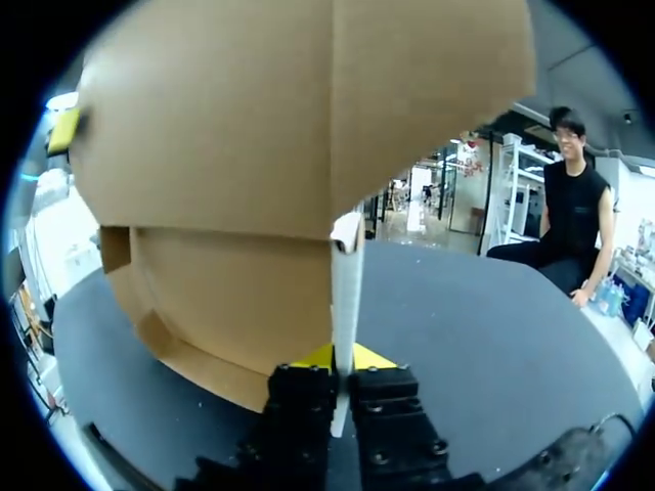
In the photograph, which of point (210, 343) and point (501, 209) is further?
point (501, 209)

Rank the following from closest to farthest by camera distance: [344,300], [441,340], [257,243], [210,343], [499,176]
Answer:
[344,300] < [257,243] < [210,343] < [441,340] < [499,176]

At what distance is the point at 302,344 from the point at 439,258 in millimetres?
450

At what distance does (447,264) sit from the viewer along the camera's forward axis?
0.443 m

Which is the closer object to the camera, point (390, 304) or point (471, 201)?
point (390, 304)

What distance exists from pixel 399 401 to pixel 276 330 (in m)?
0.082

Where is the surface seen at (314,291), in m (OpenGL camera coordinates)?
(-0.013, -0.014, -0.102)

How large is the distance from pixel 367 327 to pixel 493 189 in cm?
339.9

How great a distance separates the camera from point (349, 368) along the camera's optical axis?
85 mm

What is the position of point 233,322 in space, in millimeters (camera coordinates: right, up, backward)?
(-72, -40, -125)

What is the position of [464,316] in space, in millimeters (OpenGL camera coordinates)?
(169, -75, -257)

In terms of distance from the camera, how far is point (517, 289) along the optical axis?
12.89 inches

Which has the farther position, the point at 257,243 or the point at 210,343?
the point at 210,343

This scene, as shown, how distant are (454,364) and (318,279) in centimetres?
17.6

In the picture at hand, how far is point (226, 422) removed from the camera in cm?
11.0

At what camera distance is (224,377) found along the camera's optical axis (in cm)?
14.2

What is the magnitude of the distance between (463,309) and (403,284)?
4.24 inches

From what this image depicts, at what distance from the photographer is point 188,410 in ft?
0.354

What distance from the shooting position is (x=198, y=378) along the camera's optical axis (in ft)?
0.448

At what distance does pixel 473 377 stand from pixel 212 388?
0.238m

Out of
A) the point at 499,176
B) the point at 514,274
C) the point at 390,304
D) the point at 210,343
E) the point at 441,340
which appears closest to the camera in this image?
the point at 210,343

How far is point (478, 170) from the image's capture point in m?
2.566

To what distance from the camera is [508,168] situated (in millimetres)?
2179
